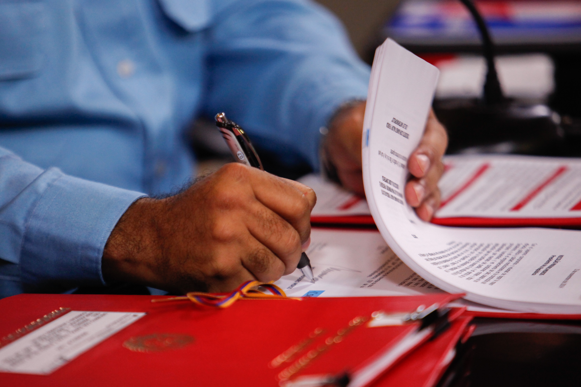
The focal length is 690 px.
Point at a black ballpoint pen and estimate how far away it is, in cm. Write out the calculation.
Location: (251, 160)
Edges: (221, 112), (314, 282)
Size in the image = √((314 − 221)² + (282 − 112)²) = 194 px
Physical size ≈ 12.8 cm
Depth = focal length × physical size / size in the image = 690 × 12.8 / 194 = 45.5 cm
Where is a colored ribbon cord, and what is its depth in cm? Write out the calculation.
Location: (233, 296)
Edges: (152, 301), (300, 298)
Size in the image = √((300 − 152)² + (301 − 298)²) = 148 px
Physical size ≈ 8.6 cm
Depth = focal length × physical size / size in the image = 690 × 8.6 / 148 = 40.1 cm
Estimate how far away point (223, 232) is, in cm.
40.7
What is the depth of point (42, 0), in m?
0.656
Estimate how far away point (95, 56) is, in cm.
68.7
